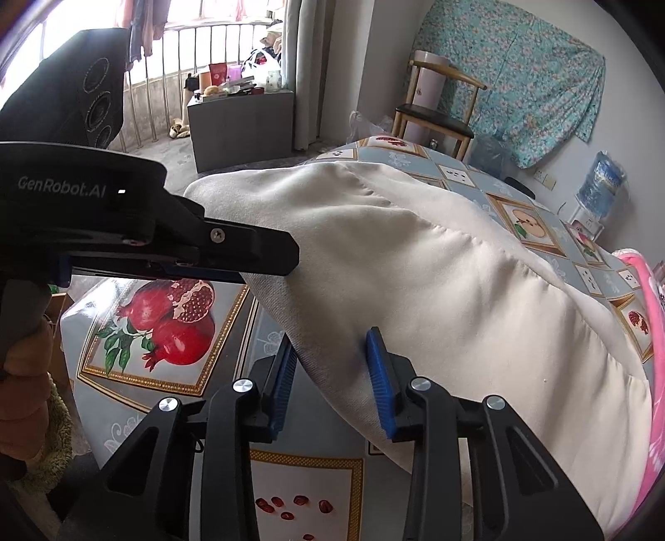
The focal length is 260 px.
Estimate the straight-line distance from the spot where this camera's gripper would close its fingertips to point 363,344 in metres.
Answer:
0.019

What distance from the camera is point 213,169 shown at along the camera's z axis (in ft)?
4.022

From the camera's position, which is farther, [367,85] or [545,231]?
[367,85]

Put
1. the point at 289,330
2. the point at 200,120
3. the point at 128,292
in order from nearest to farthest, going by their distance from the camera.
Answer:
the point at 289,330, the point at 128,292, the point at 200,120

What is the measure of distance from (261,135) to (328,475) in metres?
1.435

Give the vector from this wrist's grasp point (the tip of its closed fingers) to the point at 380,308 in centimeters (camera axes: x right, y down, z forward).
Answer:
(2.7, -1.8, 0.8)

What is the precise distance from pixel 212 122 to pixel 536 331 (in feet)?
4.628

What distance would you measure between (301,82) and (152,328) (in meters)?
1.462

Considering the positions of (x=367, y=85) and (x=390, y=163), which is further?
(x=367, y=85)

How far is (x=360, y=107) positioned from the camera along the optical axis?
1316 millimetres

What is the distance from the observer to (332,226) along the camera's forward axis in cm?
15.7

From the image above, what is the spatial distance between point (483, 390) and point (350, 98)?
64.88 inches

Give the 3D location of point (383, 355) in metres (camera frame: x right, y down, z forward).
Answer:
(0.021, 0.031, 0.094)

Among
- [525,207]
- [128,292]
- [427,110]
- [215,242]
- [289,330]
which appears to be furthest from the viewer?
[427,110]

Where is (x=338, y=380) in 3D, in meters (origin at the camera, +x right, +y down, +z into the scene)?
(0.004, 0.046, 0.106)

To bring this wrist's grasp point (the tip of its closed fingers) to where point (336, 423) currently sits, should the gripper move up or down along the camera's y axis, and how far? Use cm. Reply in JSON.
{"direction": "down", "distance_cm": 4.5}

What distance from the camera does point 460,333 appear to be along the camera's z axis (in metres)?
0.129

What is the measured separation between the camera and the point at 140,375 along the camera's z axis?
121mm

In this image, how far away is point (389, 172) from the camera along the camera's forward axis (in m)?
0.276

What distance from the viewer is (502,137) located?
1.238 m

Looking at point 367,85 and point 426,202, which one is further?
point 367,85

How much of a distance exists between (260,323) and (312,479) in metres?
0.100

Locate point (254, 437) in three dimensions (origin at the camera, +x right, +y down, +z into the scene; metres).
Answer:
(-0.022, 0.049, 0.063)

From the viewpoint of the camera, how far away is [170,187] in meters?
1.136

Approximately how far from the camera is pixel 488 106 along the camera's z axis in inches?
46.62

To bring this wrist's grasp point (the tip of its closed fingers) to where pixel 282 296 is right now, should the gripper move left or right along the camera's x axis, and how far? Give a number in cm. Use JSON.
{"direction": "left", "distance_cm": 2.3}

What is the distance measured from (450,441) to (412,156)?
45.3cm
